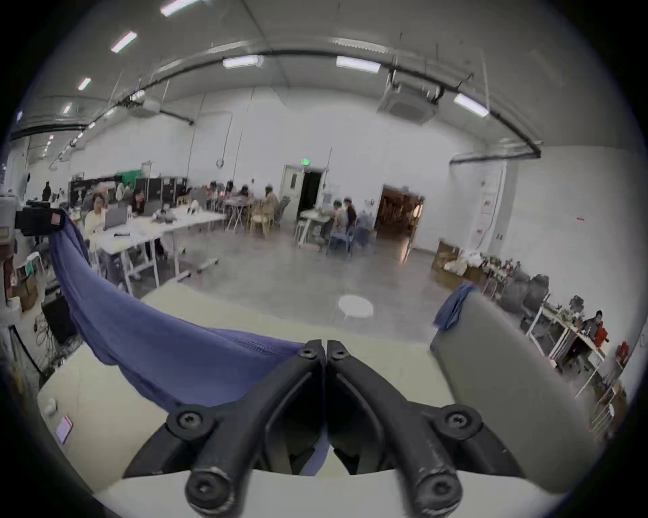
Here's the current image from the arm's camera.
Query: Between the surface at (x=261, y=283) and the surface at (x=437, y=131), what's the distance? Tell me briefly.
Result: ~7.66 m
Query: Need depth of the surface at (x=348, y=184) from the camera. Tell me briefly.
Result: About 6.24 m from the camera.
Query: Which is closer: the surface at (x=383, y=298), the surface at (x=330, y=93)? Tell me briefly.
Result: The surface at (x=383, y=298) is nearer the lens.
Query: Which is farther from the spot the photo was taken from, the surface at (x=397, y=195) or the surface at (x=261, y=283)? Tell me briefly.
Result: The surface at (x=397, y=195), it's more distant.
Query: Based on this photo, what's the distance between the surface at (x=330, y=93) and the surface at (x=348, y=184)? Tell me briefly.
Result: Around 3.55 m, point to point.
Query: Work out whether the surface at (x=435, y=351) or the surface at (x=437, y=131) is the more distant one. Tell me briefly.
Result: The surface at (x=437, y=131) is further.
Query: Taking depth into account, what's the distance between the surface at (x=397, y=195) and the surface at (x=435, y=351)? Tell me briefly.
Result: Around 6.54 m, point to point.
